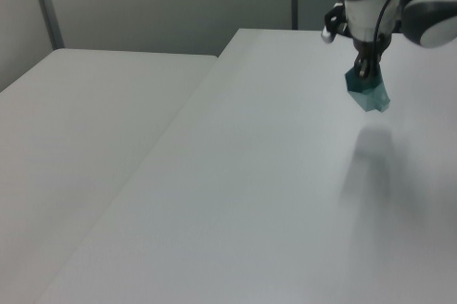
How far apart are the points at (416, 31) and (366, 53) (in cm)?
20.1
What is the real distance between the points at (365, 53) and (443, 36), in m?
0.217
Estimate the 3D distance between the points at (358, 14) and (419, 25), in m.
0.131
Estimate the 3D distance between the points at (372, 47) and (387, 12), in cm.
10.3
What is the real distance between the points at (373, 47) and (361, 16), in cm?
10.7
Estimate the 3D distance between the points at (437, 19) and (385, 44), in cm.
20.7
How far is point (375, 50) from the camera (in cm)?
110.9
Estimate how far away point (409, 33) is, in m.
0.939
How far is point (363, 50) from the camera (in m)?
1.117
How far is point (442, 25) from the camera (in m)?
0.901
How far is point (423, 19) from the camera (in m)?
0.904
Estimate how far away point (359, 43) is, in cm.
110.4
